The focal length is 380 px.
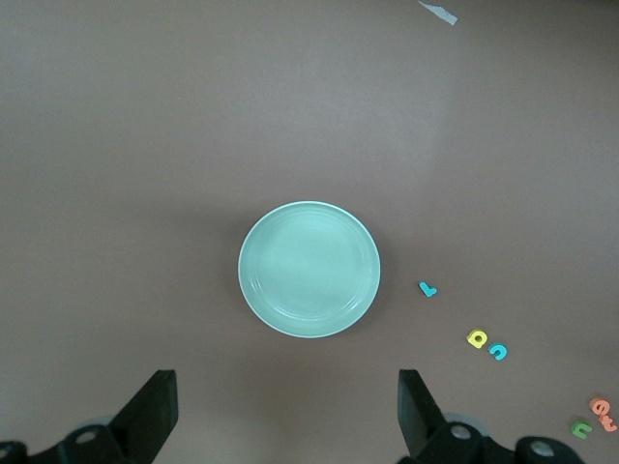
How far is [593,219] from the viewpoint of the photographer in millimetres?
528

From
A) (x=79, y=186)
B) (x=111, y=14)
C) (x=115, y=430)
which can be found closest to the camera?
(x=115, y=430)

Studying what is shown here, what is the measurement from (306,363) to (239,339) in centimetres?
10.9

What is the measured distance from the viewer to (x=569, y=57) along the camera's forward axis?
1.602 ft

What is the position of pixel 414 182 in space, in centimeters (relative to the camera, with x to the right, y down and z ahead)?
(14.2, -7.5, 52.3)

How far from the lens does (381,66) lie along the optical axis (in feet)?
1.623

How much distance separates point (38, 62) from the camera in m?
0.500

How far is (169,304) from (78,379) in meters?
0.201

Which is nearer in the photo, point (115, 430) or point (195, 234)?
point (115, 430)

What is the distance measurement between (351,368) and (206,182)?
1.162 feet

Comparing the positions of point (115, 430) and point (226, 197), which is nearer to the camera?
point (115, 430)

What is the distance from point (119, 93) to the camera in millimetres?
506

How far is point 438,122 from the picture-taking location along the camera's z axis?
1.664 feet

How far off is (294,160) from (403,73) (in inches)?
7.31

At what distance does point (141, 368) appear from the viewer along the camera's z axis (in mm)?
584

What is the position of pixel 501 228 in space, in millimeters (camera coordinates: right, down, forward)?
(270, -11, 533)

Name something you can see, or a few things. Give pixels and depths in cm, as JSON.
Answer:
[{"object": "green plate", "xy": [310, 269], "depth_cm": 54.4}]

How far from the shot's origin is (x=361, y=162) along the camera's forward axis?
0.519 m
